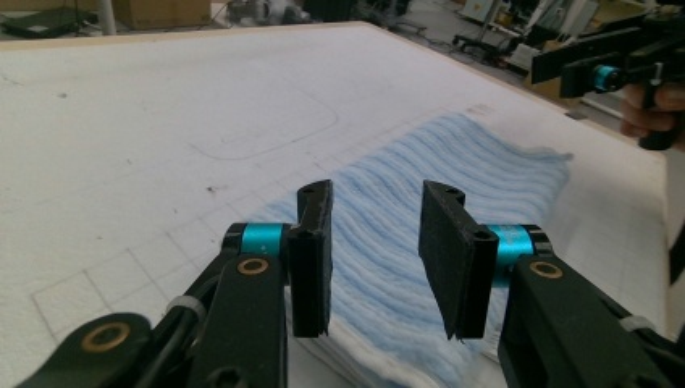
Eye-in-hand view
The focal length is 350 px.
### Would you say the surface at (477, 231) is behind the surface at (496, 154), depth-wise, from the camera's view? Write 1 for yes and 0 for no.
0

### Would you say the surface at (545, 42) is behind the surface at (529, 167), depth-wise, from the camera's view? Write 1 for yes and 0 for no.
1

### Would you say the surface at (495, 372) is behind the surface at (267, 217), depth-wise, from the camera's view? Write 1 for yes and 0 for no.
0

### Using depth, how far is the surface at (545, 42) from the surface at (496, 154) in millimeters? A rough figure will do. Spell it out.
Three thousand four hundred ninety-eight millimetres.

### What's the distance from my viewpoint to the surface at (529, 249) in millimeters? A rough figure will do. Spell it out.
Seventy-eight millimetres.

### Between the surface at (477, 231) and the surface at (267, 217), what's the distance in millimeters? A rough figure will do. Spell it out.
One hundred fifty-seven millimetres.

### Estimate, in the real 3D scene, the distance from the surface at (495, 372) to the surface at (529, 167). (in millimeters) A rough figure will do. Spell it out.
Two hundred nineteen millimetres.

